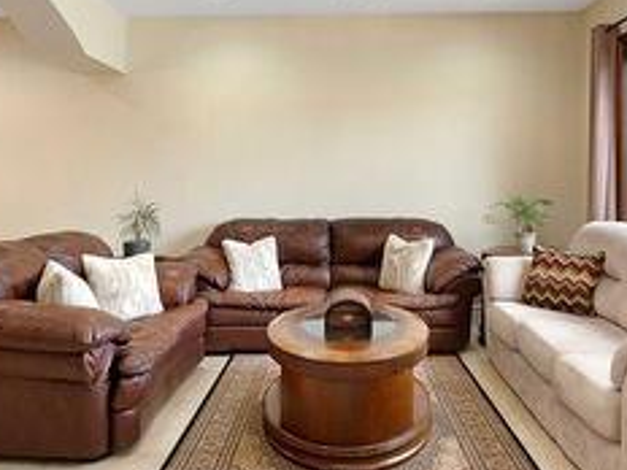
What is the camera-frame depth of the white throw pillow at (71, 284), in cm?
297.7
